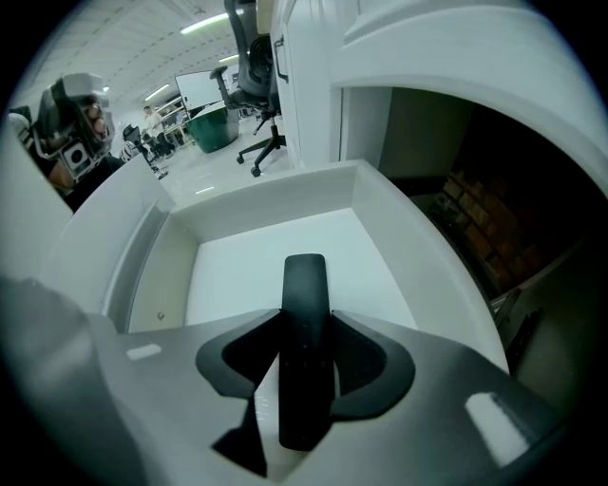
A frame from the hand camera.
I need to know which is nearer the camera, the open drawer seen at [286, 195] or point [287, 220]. the open drawer seen at [286, 195]
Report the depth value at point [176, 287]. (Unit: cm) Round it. about 11 centimeters
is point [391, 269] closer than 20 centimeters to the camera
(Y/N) Y
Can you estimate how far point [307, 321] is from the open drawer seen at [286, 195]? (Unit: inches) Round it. about 5 inches
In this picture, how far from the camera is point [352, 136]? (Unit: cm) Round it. about 13 centimeters
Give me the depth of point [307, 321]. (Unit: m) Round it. about 0.10 meters
